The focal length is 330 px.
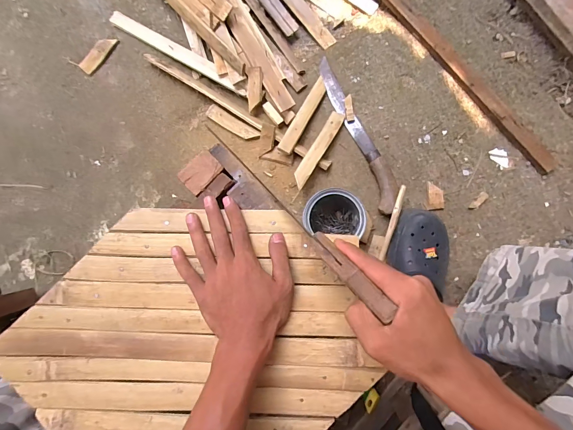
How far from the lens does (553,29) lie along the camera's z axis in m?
0.67

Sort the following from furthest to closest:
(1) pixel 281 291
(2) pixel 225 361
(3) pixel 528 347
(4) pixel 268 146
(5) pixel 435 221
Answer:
(4) pixel 268 146 > (5) pixel 435 221 > (3) pixel 528 347 > (1) pixel 281 291 > (2) pixel 225 361

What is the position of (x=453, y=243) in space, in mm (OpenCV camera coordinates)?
(344, 59, 678)

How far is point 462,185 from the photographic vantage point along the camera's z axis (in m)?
0.68

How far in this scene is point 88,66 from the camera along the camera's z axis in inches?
28.81

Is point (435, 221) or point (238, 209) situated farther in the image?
point (435, 221)

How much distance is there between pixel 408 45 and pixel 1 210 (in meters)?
0.96

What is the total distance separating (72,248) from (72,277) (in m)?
0.38

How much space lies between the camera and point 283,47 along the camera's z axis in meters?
0.71

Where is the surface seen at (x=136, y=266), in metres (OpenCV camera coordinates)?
(-0.183, 0.063, 0.403)

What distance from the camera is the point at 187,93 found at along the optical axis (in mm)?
719

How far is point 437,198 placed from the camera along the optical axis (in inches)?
26.44

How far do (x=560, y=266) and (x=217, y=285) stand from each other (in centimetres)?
45.5

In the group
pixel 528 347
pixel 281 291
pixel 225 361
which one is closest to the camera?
pixel 225 361

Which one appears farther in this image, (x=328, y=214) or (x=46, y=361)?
(x=328, y=214)

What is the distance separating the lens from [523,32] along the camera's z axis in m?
0.71

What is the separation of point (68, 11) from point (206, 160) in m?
0.65

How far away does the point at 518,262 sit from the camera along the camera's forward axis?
49.3 centimetres

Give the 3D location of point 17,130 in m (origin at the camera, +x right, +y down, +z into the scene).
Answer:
(-0.603, -0.189, 0.738)

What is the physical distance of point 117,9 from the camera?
2.439 ft

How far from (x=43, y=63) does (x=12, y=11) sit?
14.7 centimetres

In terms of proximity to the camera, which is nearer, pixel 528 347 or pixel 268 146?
pixel 528 347

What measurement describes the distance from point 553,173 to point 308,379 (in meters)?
0.66
